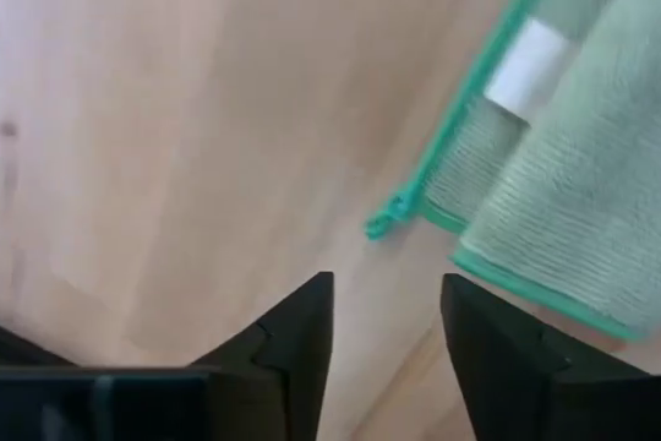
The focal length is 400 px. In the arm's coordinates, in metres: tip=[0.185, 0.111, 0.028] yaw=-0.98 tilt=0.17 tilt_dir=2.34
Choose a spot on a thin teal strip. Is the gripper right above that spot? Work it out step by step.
Thin teal strip: at (400, 208)
Where the gripper would land: (406, 231)
Gap right in the image ≈ -0.003 m
Gap up in the image ≈ 0.010 m
Image right, in the arm's axes = (cos(yaw), sin(yaw)) = (cos(-0.98), sin(-0.98)) = (0.557, -0.830)
Image up, in the arm's axes = (-sin(yaw), cos(yaw)) = (0.830, 0.557)
Move = gap right × image right + gap up × image up = -0.003 × (0.557, -0.830) + 0.010 × (0.830, 0.557) = (0.007, 0.008) m
Target = tip + move = (0.185, 0.111) + (0.007, 0.008) = (0.192, 0.119) m
Distance to move = √(0.007² + 0.008²) = 0.011 m
Lined up (within 0.02 m)? 0.011 < 0.02, so yes
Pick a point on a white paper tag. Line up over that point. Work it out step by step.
White paper tag: at (540, 55)
Where the gripper would land: (406, 231)
Gap right in the image ≈ 0.039 m
Gap up in the image ≈ 0.062 m
Image right, in the arm's axes = (cos(yaw), sin(yaw)) = (cos(-0.98), sin(-0.98)) = (0.557, -0.830)
Image up, in the arm's axes = (-sin(yaw), cos(yaw)) = (0.830, 0.557)
Move = gap right × image right + gap up × image up = 0.039 × (0.557, -0.830) + 0.062 × (0.830, 0.557) = (0.073, 0.002) m
Target = tip + move = (0.185, 0.111) + (0.073, 0.002) = (0.258, 0.113) m
Distance to move = √(0.073² + 0.002²) = 0.073 m
Lined up before moving (within 0.02 m)? 0.073 ≥ 0.02, so no
